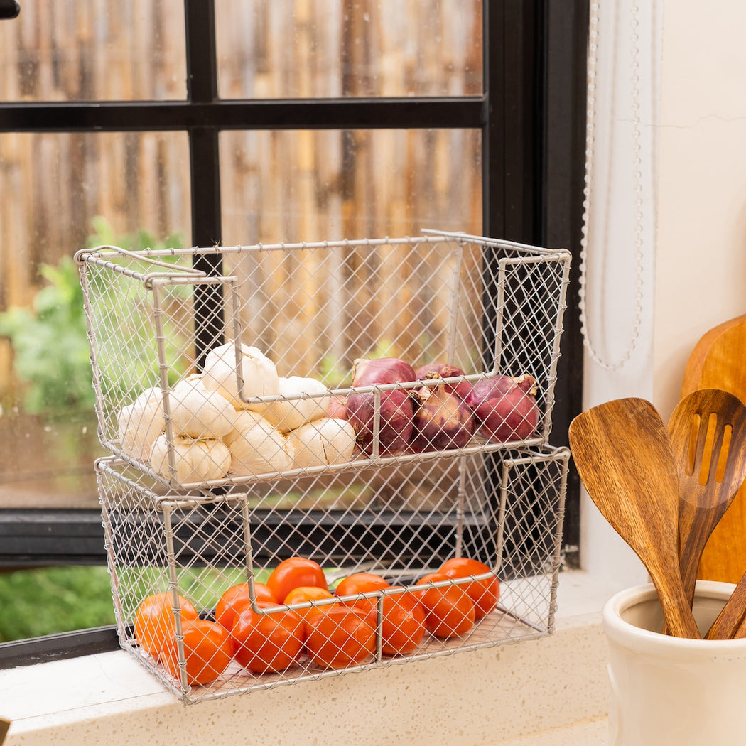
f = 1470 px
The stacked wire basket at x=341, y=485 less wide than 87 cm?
Yes.
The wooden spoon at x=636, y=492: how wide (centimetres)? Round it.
6 cm.
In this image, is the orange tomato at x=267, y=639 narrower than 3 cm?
No.
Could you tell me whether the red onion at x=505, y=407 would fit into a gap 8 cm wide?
Yes.
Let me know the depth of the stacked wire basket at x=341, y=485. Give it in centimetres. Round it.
131 cm.
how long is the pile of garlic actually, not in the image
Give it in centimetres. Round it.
16 cm.
